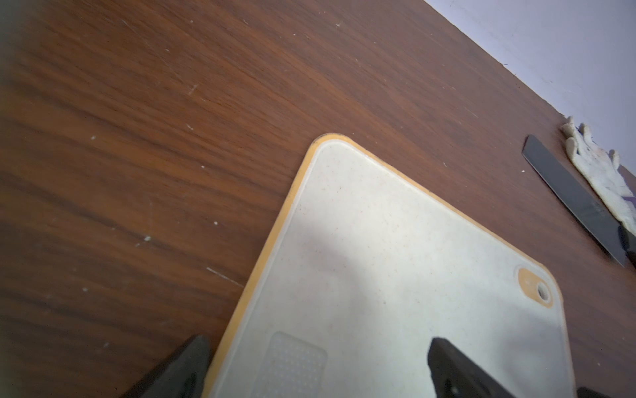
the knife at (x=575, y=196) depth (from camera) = 299 mm
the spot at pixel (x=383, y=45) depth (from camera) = 243 mm
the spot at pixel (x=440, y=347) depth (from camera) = 85 mm
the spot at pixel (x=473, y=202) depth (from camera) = 208 mm
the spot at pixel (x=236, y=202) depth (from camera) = 123 mm
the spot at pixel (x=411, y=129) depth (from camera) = 209 mm
